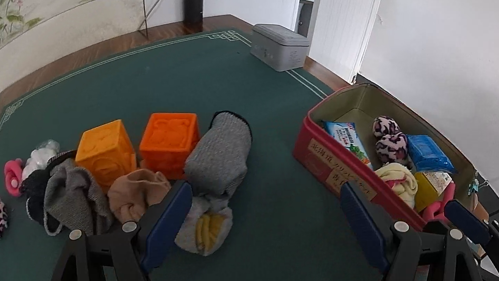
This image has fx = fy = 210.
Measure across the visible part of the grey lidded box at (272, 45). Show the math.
Real span ≈ 12.7 cm
Edges: (251, 36), (305, 60)
Apparent span = √((305 - 251)² + (60 - 36)²) = 59 px
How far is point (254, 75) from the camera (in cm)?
39.8
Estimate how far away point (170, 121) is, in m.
0.209
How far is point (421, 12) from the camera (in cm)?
101.6
